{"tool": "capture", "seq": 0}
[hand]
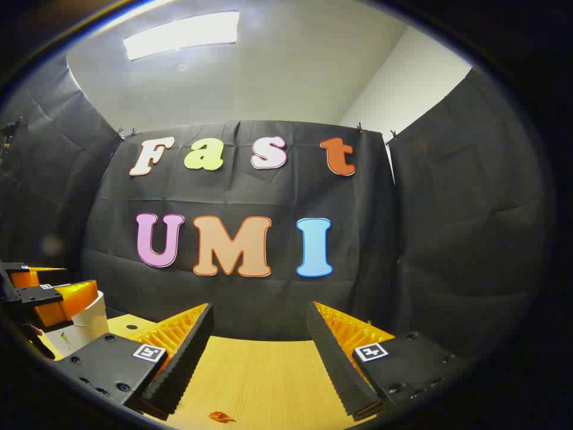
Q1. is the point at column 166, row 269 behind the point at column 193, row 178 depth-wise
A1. no

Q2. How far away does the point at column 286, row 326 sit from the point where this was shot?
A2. about 70.9 cm

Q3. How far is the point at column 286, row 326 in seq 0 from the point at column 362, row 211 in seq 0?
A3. about 69.7 cm

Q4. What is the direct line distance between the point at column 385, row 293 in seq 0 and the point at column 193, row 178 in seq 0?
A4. about 118.7 cm

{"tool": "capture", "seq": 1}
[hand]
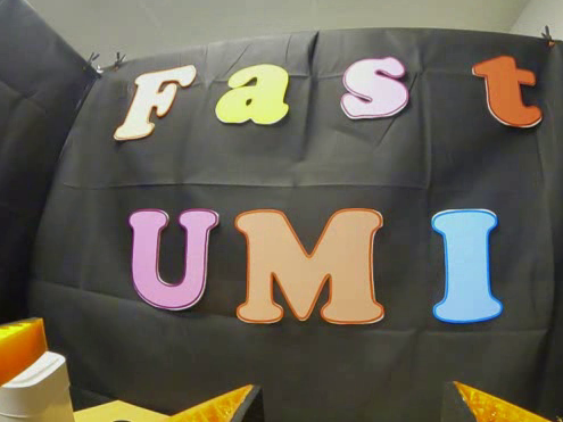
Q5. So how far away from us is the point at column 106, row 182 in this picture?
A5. about 115.8 cm

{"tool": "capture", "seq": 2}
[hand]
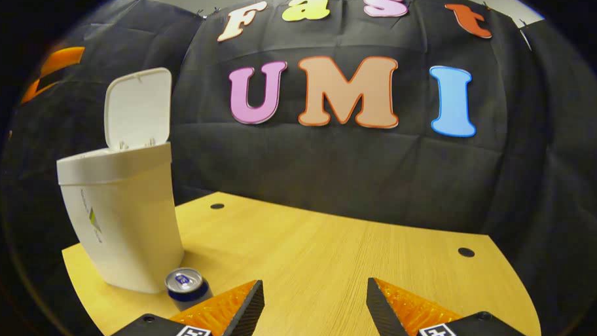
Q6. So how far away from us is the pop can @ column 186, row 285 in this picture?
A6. about 17.7 cm

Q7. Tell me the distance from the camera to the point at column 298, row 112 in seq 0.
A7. about 215.7 cm

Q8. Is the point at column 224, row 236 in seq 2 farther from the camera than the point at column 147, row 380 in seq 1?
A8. no

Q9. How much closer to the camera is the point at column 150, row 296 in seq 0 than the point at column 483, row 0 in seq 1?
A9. 105.8 cm

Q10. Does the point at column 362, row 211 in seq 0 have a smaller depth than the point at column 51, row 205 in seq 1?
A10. yes

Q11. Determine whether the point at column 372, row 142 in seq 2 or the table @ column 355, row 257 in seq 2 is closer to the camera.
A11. the table @ column 355, row 257 in seq 2

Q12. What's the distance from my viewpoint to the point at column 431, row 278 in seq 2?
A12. about 31.8 cm

